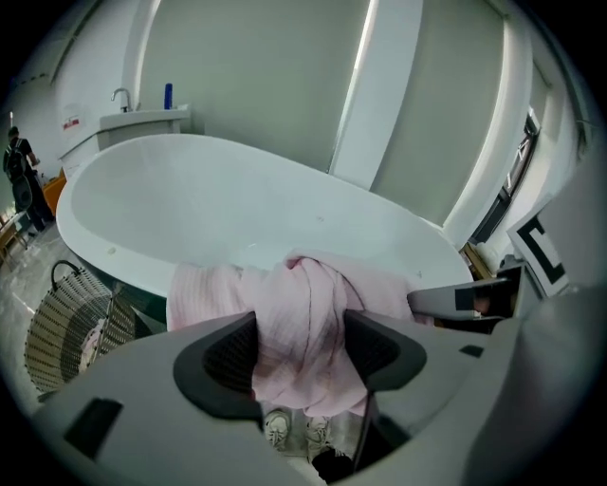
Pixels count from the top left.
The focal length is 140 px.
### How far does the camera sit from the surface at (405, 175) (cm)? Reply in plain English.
72 cm.

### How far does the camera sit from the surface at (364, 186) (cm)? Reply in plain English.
66 cm.

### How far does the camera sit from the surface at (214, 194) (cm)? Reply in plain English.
57 cm.

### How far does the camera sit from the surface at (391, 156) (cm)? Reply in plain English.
67 cm.

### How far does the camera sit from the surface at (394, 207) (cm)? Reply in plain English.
67 cm.

